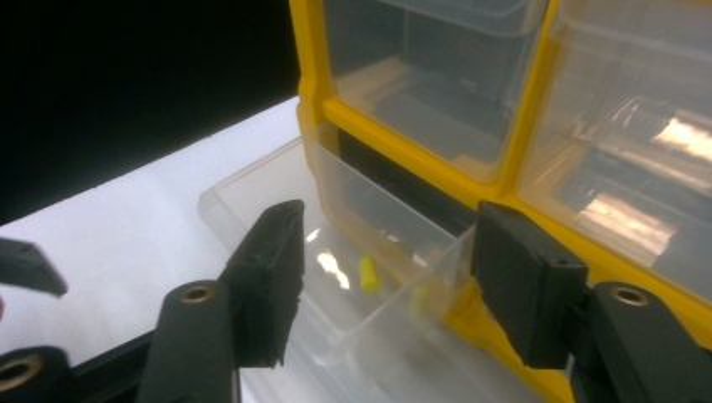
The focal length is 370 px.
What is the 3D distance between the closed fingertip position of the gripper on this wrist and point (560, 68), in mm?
78

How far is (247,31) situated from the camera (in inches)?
15.61

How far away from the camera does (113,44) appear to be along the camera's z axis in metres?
0.33

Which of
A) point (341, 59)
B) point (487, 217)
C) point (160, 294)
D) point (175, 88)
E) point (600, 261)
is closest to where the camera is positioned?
point (487, 217)

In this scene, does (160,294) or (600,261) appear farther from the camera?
(160,294)

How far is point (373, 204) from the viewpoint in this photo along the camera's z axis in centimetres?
21.0

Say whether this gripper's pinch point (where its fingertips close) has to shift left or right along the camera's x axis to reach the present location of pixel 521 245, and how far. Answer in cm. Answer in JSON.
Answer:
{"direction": "right", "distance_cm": 2.7}

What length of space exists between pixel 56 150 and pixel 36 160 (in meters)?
0.02

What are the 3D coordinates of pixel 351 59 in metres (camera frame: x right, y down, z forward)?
(-0.001, -0.076, 0.193)

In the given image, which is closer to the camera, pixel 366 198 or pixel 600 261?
pixel 600 261

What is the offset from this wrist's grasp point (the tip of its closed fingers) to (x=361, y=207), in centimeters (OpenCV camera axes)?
(-0.5, -0.5, 11.1)

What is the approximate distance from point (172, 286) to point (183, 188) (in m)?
0.11

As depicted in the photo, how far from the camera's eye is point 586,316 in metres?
0.07

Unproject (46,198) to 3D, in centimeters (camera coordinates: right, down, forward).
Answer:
(-30.7, -0.4, 36.0)

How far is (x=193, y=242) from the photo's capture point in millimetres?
308

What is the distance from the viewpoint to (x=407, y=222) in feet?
0.63

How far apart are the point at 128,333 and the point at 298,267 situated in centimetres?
23.0

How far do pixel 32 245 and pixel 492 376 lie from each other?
24.3 cm

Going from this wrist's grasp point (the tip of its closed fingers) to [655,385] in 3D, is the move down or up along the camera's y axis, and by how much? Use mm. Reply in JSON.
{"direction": "down", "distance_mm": 16}

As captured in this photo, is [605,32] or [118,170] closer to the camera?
[605,32]

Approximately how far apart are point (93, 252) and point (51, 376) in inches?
12.18

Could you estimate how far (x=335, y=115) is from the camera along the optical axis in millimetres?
221

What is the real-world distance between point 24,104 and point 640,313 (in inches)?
16.97

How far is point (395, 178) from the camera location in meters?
0.21

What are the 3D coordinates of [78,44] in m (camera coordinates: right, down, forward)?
(-0.240, -0.137, 0.313)

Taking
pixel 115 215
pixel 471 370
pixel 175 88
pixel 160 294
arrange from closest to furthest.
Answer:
pixel 471 370 → pixel 160 294 → pixel 115 215 → pixel 175 88

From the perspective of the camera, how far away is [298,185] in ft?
0.79
